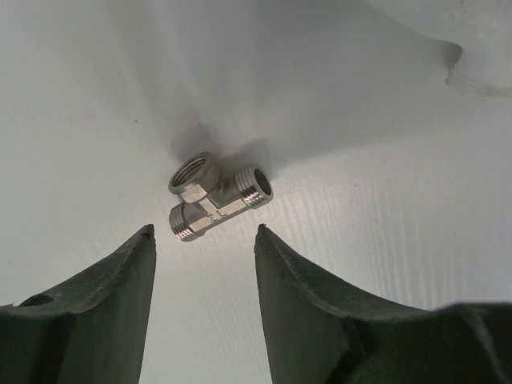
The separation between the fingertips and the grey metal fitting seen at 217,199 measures 0.018m.
